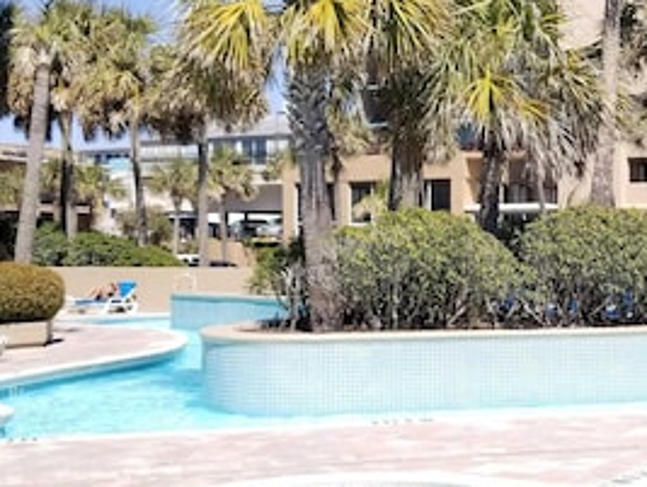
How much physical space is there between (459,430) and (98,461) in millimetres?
3178

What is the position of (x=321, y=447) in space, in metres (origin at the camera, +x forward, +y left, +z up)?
(9.89, 0.01, -1.66)

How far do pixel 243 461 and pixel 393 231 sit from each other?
5401mm

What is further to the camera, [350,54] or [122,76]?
[122,76]

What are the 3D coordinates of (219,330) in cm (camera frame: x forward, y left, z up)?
(1419, 118, -101)

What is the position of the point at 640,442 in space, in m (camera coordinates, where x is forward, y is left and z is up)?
(9.87, -2.66, -1.68)

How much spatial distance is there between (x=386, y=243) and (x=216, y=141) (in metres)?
51.3

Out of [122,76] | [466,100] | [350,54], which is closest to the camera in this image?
[350,54]

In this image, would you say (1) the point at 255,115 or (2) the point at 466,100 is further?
(1) the point at 255,115

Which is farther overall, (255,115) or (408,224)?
(255,115)

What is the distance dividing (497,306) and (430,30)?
3.49 metres

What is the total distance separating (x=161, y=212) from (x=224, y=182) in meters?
6.16

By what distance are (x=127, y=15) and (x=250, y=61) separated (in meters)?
26.1

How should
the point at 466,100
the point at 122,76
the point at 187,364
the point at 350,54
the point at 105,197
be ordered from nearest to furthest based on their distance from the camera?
the point at 350,54 → the point at 466,100 → the point at 187,364 → the point at 122,76 → the point at 105,197

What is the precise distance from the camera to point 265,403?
13081mm

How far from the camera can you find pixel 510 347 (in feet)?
44.4

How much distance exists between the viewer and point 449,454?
9467 millimetres

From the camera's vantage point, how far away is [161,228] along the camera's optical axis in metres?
56.1

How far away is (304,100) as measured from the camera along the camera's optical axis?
14535 mm

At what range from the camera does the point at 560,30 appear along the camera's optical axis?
57.9 feet

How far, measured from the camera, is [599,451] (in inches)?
372

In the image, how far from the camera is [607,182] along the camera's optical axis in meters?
18.4

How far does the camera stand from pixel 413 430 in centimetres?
1071
